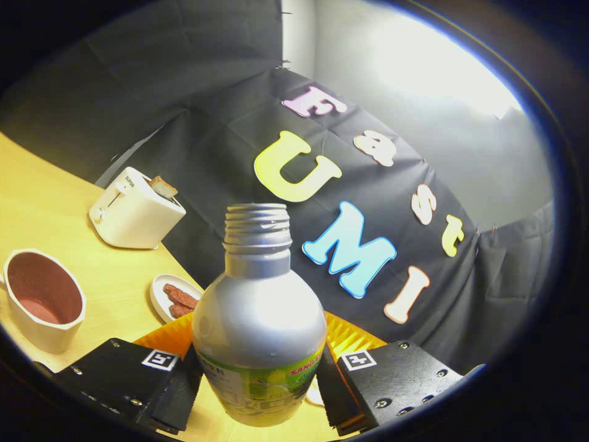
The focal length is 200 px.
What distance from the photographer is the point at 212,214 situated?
2.275 ft

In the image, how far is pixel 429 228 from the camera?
34.32 inches

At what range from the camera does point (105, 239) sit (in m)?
0.261

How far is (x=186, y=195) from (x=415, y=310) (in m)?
1.157

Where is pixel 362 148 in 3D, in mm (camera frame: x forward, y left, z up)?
(921, -358, 415)

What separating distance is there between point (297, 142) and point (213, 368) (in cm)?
92.2

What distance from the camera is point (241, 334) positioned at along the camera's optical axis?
63 millimetres

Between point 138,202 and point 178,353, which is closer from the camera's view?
point 178,353

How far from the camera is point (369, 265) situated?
74.9cm

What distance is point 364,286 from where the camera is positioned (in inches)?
28.40

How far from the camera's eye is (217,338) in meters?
0.063

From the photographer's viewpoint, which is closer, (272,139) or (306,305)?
(306,305)

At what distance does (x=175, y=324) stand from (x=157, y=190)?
0.424 meters

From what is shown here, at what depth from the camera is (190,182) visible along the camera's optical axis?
71.4cm

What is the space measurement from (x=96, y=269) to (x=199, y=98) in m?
1.095

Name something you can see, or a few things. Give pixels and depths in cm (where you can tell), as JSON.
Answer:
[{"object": "small white plate", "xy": [159, 293]}, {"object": "silver bottle", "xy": [258, 319], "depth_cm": 6.7}, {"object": "white toaster", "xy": [134, 212], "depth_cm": 29.8}, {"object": "wooden table", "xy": [30, 202]}, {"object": "orange ribbed coaster", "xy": [167, 337], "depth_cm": 7.3}, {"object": "cream cup", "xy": [42, 301]}]

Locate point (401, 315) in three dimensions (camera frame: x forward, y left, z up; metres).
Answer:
(0.703, -0.495, -0.456)

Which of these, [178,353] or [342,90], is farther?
[342,90]
